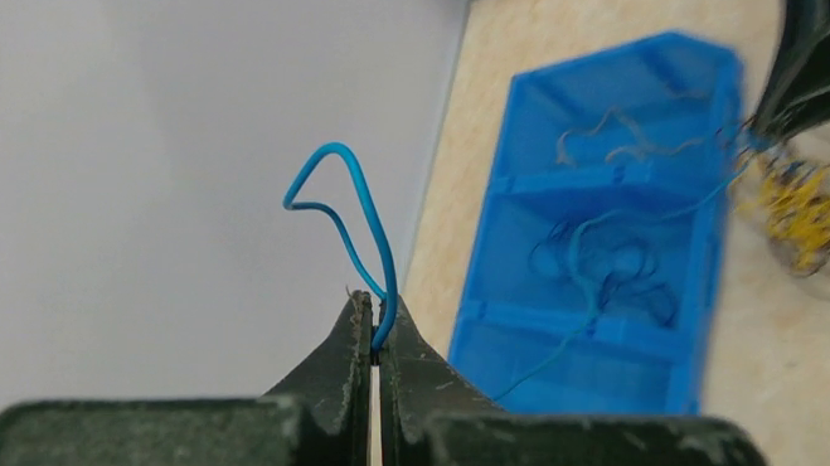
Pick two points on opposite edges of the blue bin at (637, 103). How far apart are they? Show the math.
True size ≈ 24.8 cm
Edge pixels: (484, 204), (722, 241)
Size in pixels = √((722 - 484)² + (241 - 204)²) = 241 px
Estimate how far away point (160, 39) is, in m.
0.71
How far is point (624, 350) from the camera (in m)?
0.52
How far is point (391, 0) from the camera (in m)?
0.94
